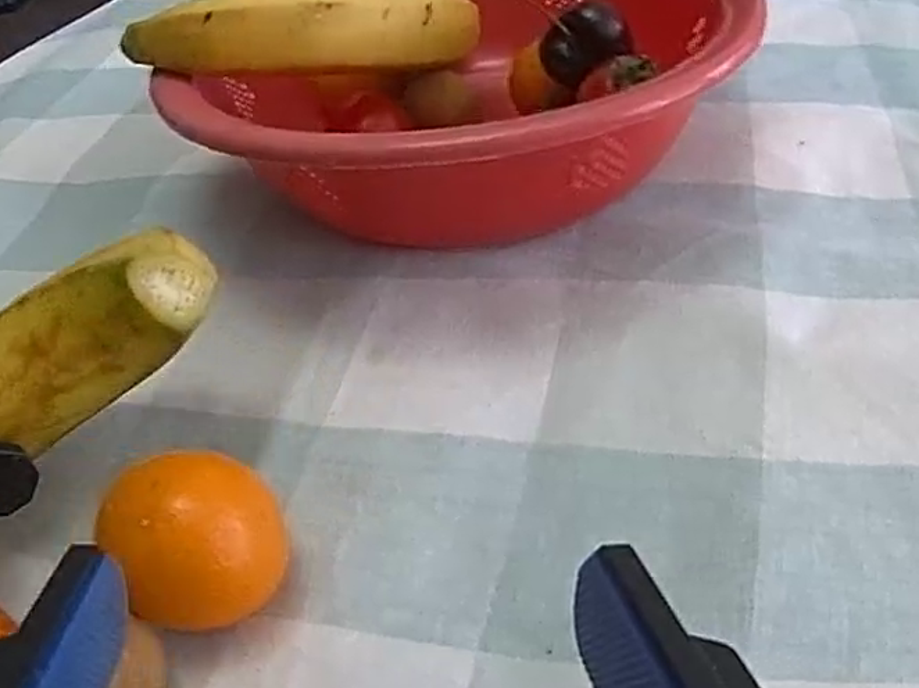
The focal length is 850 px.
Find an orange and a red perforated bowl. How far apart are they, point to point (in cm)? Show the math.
Orange: at (190, 527), depth ≈ 15.8 cm
Red perforated bowl: at (446, 201), depth ≈ 21.1 cm
Gap across the image ≈ 8.9 cm
Depth gap = 21.1 - 15.8 = 5.3 cm
Total distance = √(gap across the image² + depth gap²) = √(8.9² + 5.3²) = 10.4 cm
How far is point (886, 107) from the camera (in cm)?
24.9
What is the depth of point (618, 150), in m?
0.205
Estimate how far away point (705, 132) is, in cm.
26.0
